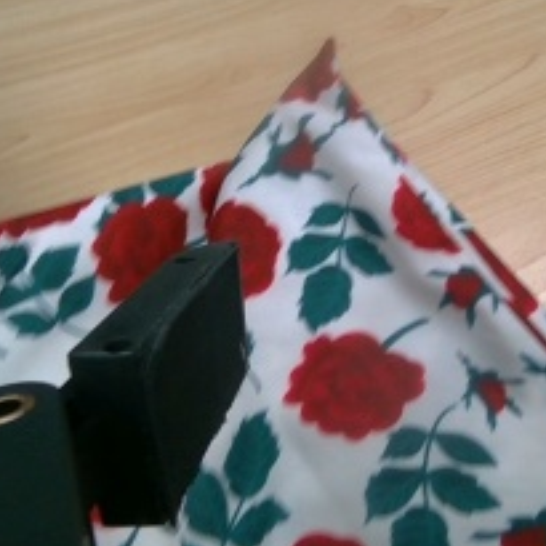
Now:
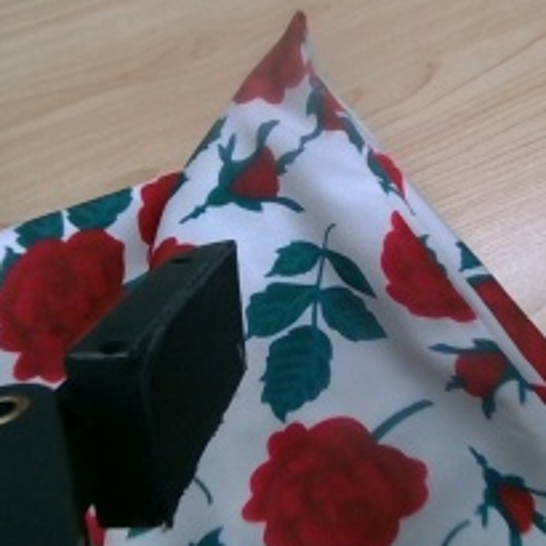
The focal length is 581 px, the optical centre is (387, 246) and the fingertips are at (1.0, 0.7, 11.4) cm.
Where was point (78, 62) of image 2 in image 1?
[136, 86]
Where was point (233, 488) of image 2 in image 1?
[276, 381]
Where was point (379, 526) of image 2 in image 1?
[388, 408]
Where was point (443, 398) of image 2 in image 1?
[436, 316]
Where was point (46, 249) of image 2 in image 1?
[131, 210]
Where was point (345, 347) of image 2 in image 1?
[362, 281]
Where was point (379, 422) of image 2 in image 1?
[387, 335]
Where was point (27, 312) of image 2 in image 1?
[119, 255]
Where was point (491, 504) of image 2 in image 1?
[473, 392]
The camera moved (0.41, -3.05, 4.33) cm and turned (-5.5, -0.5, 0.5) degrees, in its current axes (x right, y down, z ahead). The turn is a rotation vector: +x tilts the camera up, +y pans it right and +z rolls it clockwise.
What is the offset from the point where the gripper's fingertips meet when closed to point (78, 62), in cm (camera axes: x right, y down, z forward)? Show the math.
Same point in image 1: (136, 86)
Lens distortion: small
With the camera's turn undone = (136, 86) rotated by (5.5, 0.5, -0.5) degrees = (132, 27)
Parallax in x = 132 - 78 = 54 px
Pixels from centre = 132 - 387 = -255 px
Depth = (focal length · move right - pixels from centre · move ahead) / parallax = (581 · 0.41 - (-255) · 4.33) / 54 = (238.21 - (-1104.15)) / 54 = 1342.36 / 54 = 24.9 cm
Right of the camera = (x - centre x) · depth / focal length = (78 - 387) · 24.9 / 581 = -13.2 cm
Down from the camera = (y - centre y) · depth / focal length = (62 - 246) · 24.9 / 581 = -7.9 cm
From the fingertips = (right, down, depth) - fingertips = (-13.2, -7.9, 24.9) - (1.0, 0.7, 11.4) = (-14.2, -8.6, 13.5) cm
Is that point where the fingertips would close? no
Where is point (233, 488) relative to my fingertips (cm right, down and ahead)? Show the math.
Same point in image 1: (276, 381)
Lens distortion: small
With the camera's turn undone = (276, 381) rotated by (5.5, 0.5, -0.5) degrees = (284, 324)
Parallax in y = 324 - 488 = -164 px
Pixels from centre = 324 - 246 = 78 px
Depth = (focal length · move down - pixels from centre · move ahead) / parallax = (581 · (-3.05) - 78 · 4.33) / (-164) = (-1772.05 - 337.74) / (-164) = -2109.79 / (-164) = 12.9 cm
Right of the camera = (x - centre x) · depth / focal length = (233 - 387) · 12.9 / 581 = -3.4 cm
Down from the camera = (y - centre y) · depth / focal length = (488 - 246) · 12.9 / 581 = 5.4 cm
From the fingertips = (right, down, depth) - fingertips = (-3.4, 5.4, 12.9) - (1.0, 0.7, 11.4) = (-4.4, 4.7, 1.5) cm
Is that point where the fingertips would close? no
